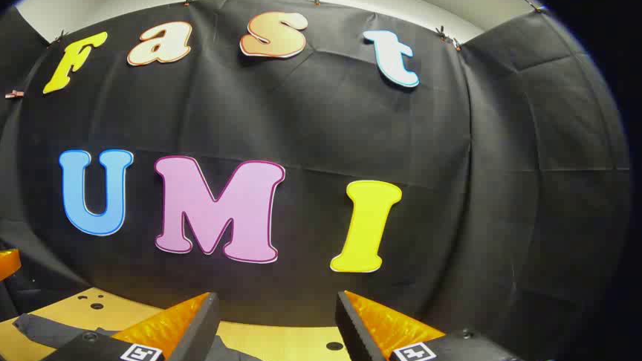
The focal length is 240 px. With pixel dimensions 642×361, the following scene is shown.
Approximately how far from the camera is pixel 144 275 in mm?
546

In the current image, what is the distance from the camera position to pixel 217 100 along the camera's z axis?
22.96 inches

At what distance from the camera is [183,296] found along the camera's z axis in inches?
23.02

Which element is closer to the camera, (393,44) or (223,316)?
(223,316)

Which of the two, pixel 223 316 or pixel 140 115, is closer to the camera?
pixel 140 115

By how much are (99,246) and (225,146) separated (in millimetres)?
578

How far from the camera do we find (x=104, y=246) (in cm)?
49.6

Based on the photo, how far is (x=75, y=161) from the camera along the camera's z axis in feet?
1.361

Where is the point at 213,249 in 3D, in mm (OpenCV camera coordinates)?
(-288, 214, 578)

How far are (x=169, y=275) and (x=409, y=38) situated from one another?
1.291 metres

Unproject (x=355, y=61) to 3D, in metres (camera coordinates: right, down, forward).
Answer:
(0.128, -0.428, 0.670)

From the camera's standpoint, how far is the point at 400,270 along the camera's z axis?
0.697 metres

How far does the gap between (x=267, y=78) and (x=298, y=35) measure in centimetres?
22.7

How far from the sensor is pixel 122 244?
515 mm

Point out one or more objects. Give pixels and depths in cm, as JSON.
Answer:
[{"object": "yellow table", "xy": [310, 347], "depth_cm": 55.4}]

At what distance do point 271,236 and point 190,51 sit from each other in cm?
70.3

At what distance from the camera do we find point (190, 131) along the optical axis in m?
0.567
